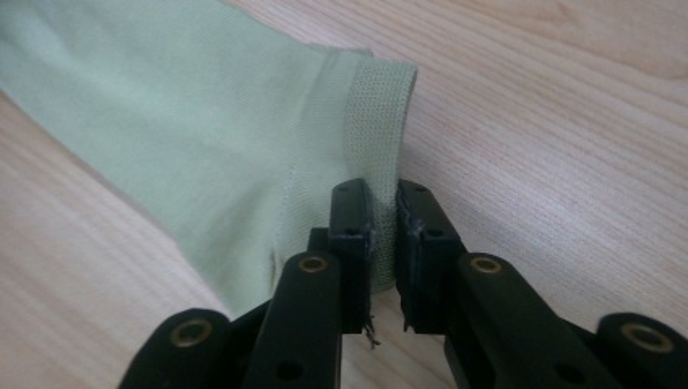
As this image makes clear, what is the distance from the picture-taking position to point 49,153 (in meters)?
0.139

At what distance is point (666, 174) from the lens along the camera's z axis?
5.00 inches

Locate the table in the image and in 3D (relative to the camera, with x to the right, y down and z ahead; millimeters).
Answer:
[568, 146], at (84, -18, 130)

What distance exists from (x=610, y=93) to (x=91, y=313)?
0.210m

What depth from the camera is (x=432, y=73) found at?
0.138 m

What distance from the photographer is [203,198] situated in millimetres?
109

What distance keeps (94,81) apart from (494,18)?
0.152 meters

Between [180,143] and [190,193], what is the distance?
18mm

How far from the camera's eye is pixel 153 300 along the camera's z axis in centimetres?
12.7

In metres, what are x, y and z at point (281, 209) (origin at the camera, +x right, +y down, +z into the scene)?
(-0.018, 0.005, 0.102)

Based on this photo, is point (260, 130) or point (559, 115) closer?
point (260, 130)

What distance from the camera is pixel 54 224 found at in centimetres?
13.4

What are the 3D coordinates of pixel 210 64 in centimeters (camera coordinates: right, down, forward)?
(-4.5, -4.4, 11.9)

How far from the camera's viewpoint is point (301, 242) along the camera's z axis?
0.323ft

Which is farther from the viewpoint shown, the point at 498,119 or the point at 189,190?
the point at 498,119

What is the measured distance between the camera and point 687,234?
12.3 cm

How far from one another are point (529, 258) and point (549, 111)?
57 mm
